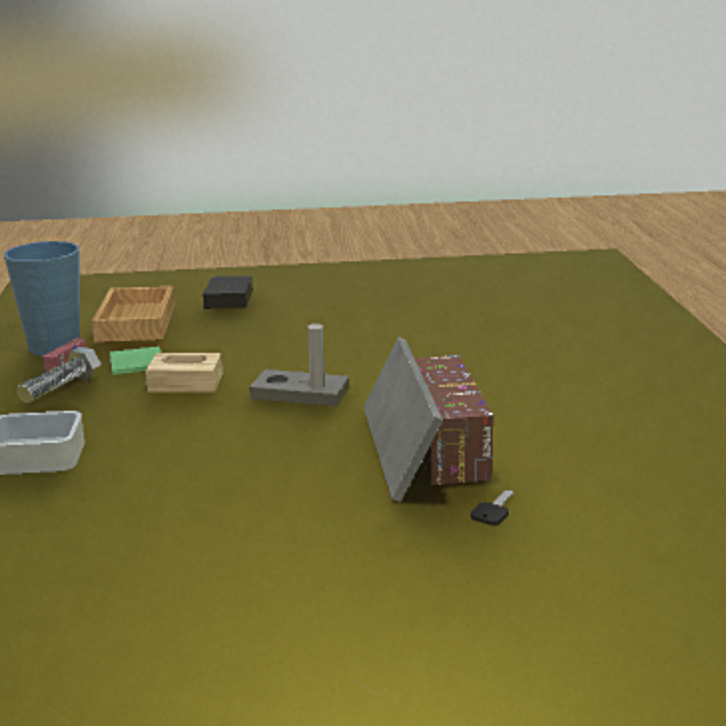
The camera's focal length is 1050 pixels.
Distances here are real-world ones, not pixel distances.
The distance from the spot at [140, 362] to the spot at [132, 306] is 184 millimetres.
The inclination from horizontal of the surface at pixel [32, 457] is 90 deg.
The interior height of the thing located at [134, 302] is 19 millimetres.
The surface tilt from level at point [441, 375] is 0 deg.
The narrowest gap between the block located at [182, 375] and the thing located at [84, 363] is 55 millimetres.
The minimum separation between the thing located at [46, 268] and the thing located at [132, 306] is 13 millimetres.
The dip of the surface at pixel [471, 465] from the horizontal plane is 90 deg.
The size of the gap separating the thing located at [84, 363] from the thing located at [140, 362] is 14 millimetres.
